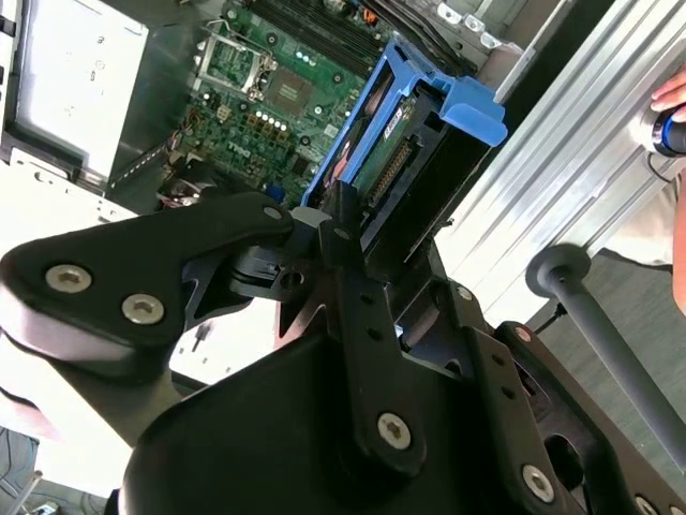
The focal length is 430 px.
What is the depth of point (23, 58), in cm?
30.6
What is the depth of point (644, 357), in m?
1.741
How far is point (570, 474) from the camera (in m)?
0.092
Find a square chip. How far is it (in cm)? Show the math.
Location: (289, 91)
Edge pixels: (270, 83), (308, 101)
Size in the image = sqrt((308 - 270)^2 + (101 - 83)^2) = 42 px
Physical size ≈ 4.3 cm
Depth = focal length * physical size / size in the image = 430 * 4.3 / 42 = 44.0 cm
